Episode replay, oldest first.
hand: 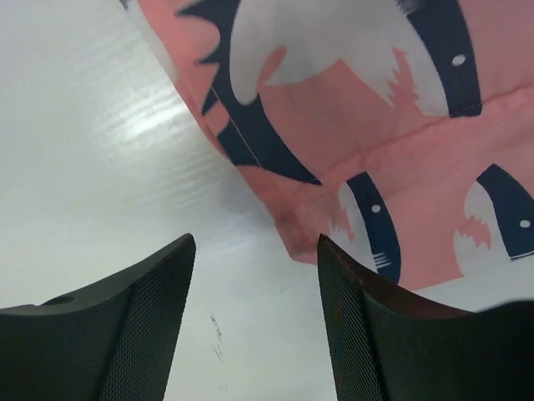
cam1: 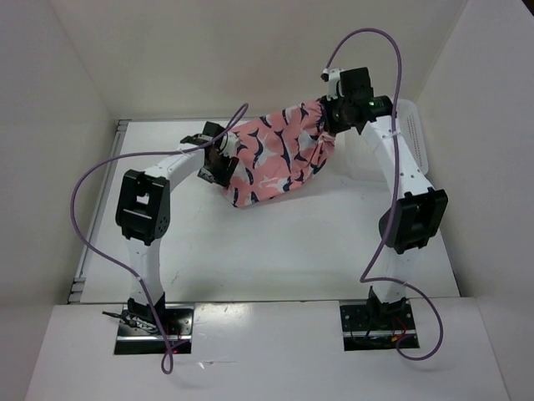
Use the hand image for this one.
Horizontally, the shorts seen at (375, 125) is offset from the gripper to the right.
